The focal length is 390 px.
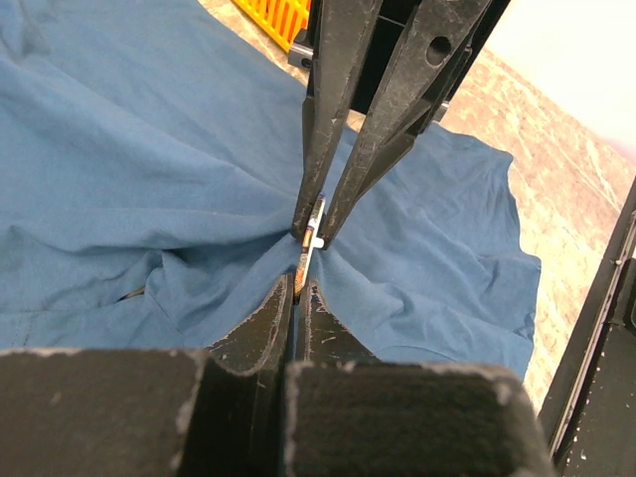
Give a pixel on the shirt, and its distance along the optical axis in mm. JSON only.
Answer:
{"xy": [148, 179], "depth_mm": 308}

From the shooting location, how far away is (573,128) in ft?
2.001

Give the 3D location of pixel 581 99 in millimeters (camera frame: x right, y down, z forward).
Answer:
(447, -238, 648)

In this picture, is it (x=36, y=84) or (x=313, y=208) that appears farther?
(x=36, y=84)

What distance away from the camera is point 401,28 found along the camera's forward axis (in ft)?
0.490

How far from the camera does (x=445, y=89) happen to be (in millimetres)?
161

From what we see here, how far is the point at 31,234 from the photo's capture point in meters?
0.262

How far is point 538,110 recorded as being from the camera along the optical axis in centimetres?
60.4

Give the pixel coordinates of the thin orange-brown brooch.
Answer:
(301, 262)

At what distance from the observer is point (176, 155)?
1.011 feet

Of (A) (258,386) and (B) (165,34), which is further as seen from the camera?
(B) (165,34)

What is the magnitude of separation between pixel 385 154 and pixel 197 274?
176 millimetres

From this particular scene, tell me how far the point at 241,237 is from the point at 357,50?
0.587 feet

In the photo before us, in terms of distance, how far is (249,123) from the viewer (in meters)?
0.385

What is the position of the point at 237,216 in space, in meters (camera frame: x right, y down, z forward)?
(-0.060, -0.019, 0.292)

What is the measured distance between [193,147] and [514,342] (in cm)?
32.8

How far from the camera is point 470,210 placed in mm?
419

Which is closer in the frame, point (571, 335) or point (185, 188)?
point (185, 188)

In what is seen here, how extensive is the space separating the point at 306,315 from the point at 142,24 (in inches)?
17.08
